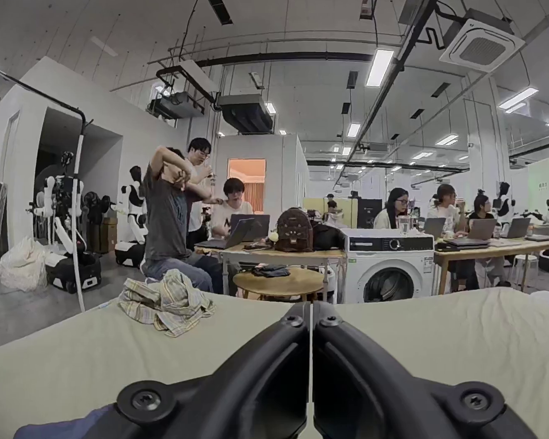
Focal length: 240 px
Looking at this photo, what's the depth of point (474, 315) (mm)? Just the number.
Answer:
676
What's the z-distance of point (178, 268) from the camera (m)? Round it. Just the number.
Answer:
1.52
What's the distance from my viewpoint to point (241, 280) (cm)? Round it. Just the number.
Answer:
187
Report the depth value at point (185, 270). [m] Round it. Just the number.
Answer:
1.51
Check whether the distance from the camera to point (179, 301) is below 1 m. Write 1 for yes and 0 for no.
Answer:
1
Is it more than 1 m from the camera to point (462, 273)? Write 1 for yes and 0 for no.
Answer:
1
